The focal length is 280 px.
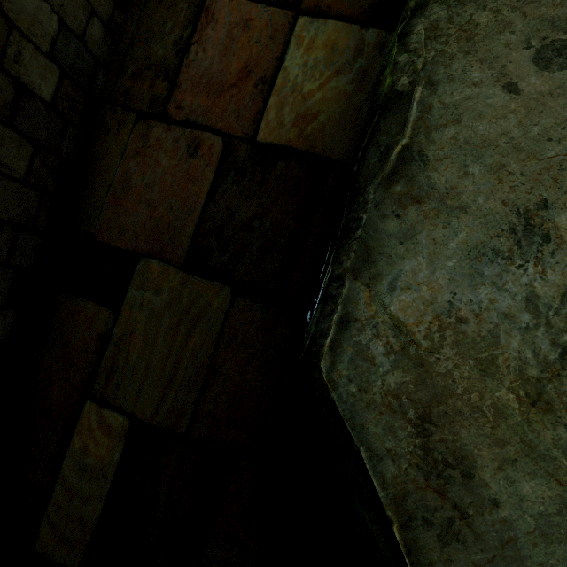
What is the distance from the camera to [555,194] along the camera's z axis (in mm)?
1303

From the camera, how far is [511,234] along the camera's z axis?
4.38 feet

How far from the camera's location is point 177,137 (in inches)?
91.7

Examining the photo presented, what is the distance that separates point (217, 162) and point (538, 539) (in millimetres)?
2827

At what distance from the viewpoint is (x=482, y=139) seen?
1427 millimetres

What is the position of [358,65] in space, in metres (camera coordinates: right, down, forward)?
(0.59, -1.73, 2.25)

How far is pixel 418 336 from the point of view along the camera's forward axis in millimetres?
1405

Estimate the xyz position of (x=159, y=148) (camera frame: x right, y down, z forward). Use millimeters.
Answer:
(-1017, -1112, 2334)

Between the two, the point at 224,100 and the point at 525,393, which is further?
the point at 224,100

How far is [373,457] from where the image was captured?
4.55 ft

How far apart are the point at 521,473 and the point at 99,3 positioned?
4.04 metres

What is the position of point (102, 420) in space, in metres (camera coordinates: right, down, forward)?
(-1.38, 1.04, 2.16)

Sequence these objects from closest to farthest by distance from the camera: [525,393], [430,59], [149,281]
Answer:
[525,393] < [430,59] < [149,281]

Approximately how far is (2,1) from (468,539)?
375cm

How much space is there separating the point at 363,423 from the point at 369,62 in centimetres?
259

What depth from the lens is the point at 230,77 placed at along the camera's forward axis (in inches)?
92.0

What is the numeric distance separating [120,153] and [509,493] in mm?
3281

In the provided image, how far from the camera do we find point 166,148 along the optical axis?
233 cm

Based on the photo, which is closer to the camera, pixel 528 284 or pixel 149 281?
pixel 528 284

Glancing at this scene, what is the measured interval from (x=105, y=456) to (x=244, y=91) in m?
3.05

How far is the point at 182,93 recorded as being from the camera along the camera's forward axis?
2.36 meters

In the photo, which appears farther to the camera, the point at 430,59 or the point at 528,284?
the point at 430,59

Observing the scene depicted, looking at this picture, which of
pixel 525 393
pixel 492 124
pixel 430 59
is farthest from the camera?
pixel 430 59
